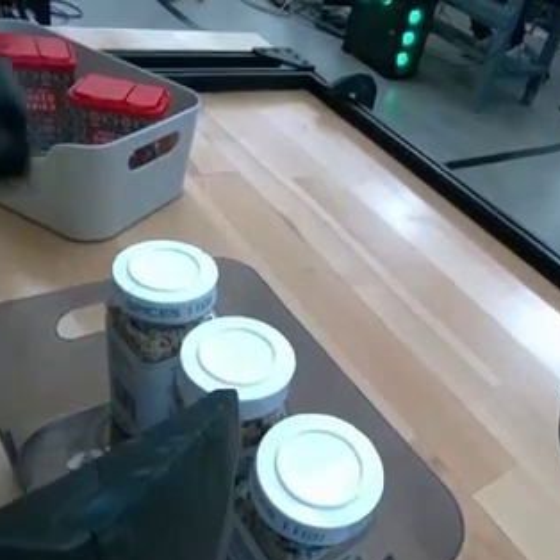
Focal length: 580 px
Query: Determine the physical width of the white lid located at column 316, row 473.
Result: 4.3 centimetres
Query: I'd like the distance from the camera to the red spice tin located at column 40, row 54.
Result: 44.0 centimetres
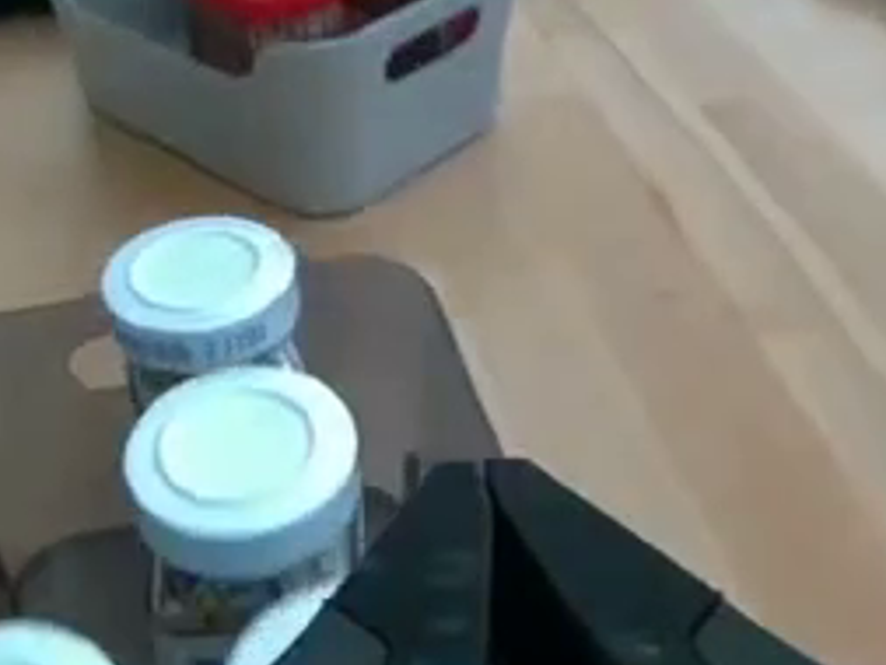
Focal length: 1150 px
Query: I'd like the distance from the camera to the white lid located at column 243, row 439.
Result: 22.0 centimetres
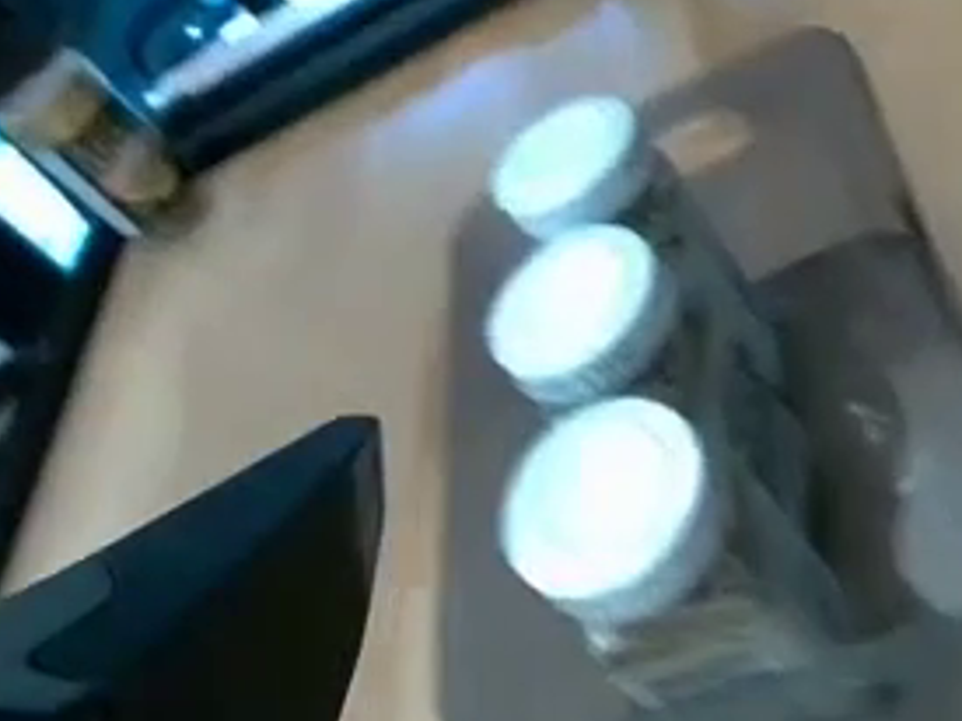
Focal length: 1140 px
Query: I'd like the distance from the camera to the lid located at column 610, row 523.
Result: 22.0 centimetres
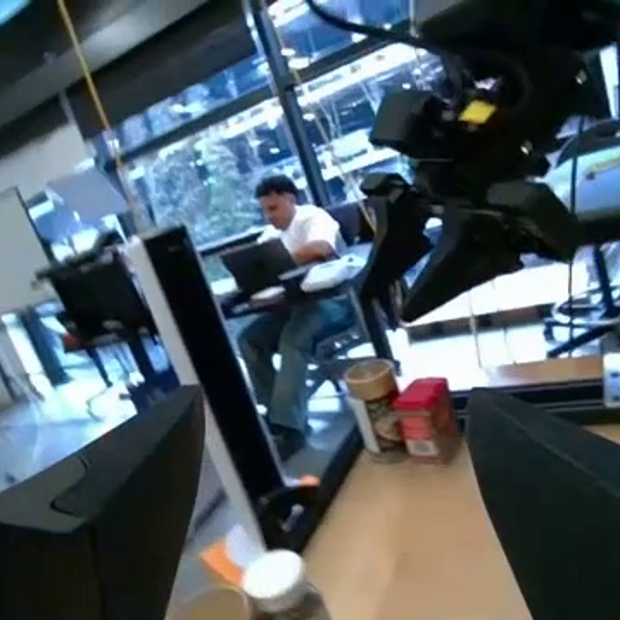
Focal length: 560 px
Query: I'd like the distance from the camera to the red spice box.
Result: 60.7 centimetres
